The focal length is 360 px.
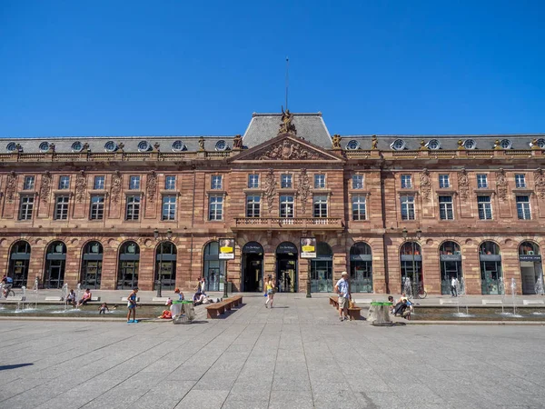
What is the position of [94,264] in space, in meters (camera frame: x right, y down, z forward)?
(-19.34, 6.48, 39.72)

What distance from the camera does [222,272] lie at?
127 ft

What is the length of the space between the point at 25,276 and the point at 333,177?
1384 inches

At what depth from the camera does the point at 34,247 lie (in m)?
39.9

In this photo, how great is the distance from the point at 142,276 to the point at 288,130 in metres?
22.4

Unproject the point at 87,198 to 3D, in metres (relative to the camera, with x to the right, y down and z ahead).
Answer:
(-20.72, -0.66, 40.88)

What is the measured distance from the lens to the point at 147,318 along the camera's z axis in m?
17.9

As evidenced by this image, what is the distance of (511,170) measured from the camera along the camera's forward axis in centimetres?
3938

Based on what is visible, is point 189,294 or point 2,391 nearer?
point 2,391

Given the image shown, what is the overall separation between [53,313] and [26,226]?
2628cm

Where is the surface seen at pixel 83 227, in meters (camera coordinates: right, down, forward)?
(-20.76, 2.54, 39.97)

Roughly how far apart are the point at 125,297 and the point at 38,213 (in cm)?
2030

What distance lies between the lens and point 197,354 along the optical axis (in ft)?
33.3

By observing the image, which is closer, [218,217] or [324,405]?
[324,405]

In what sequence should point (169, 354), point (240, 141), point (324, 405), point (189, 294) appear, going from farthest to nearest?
point (240, 141), point (189, 294), point (169, 354), point (324, 405)

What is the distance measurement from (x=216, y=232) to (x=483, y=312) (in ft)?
83.9

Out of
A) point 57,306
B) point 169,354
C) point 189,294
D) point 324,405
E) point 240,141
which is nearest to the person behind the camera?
point 324,405

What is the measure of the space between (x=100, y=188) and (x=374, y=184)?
30565 mm

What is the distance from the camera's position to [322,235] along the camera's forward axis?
3775 centimetres

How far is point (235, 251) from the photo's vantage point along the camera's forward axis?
124ft

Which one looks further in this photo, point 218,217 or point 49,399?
point 218,217

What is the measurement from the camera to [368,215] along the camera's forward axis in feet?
128

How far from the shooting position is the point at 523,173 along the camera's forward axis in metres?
39.3
